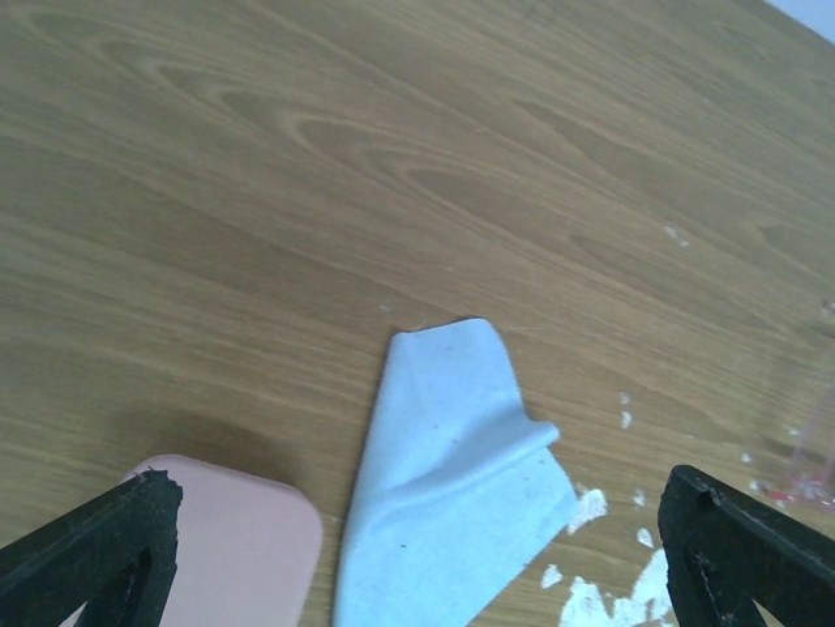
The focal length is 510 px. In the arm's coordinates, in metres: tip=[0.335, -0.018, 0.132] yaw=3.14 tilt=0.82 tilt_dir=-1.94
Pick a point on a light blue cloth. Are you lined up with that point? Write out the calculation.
Light blue cloth: pixel (462, 490)
Going straight down, the gripper lands at: (313, 492)
Error right in the image ~ 0.062 m
Error up in the image ~ 0.000 m
Image right, in the arm's axes = (cos(yaw), sin(yaw)) = (cos(3.14), sin(3.14)) = (-1.000, 0.002)
Image up, in the arm's axes = (-sin(yaw), cos(yaw)) = (-0.002, -1.000)
Move = error right * image right + error up * image up = 0.062 * (-1.000, 0.002) + 0.000 * (-0.002, -1.000) = (-0.062, 0.000) m
New position = tip + move = (0.335, -0.018) + (-0.062, 0.000) = (0.273, -0.018) m
Length of the move = sqrt((-0.062)**2 + 0.000**2) = 0.062 m
Lined up (within 0.02 m)? 0.062 >= 0.02, so no
